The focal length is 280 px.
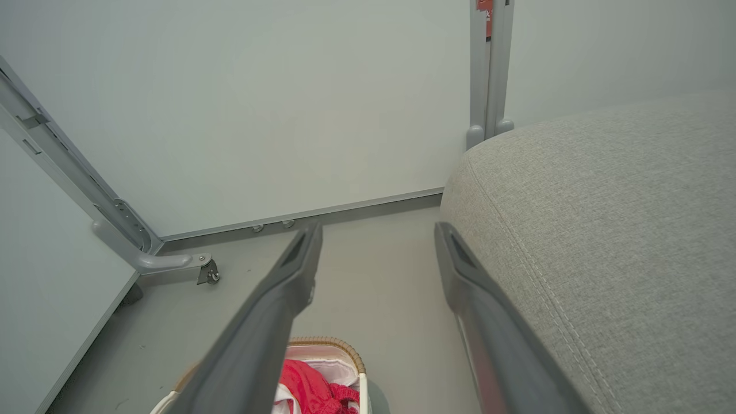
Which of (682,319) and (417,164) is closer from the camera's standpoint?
(682,319)

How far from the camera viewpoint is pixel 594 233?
0.232 metres

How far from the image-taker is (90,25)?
534mm

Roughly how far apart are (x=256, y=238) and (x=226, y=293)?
8.74 inches

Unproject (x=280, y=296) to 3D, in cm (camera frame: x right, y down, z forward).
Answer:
(-2.4, 1.9, 7.9)

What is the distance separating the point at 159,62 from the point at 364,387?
2.441ft

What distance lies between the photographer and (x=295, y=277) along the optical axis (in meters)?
0.084

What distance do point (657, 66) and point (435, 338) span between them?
76.7 cm

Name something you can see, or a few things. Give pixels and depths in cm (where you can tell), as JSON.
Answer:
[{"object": "red label", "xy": [485, 7]}, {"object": "post", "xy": [489, 69], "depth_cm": 60.4}]

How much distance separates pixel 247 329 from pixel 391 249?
2.376 feet

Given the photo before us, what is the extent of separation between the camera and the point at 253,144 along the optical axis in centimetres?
71.6

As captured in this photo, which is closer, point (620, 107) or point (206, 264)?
point (620, 107)

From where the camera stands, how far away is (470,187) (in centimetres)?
36.9

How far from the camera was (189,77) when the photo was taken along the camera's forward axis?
61.1 centimetres

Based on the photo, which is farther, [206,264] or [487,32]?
[206,264]

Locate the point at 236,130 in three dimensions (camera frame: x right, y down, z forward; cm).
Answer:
(-32.1, -23.6, 69.1)

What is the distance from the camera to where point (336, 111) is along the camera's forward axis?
0.661 metres

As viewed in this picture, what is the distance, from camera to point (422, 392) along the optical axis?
1.669 ft
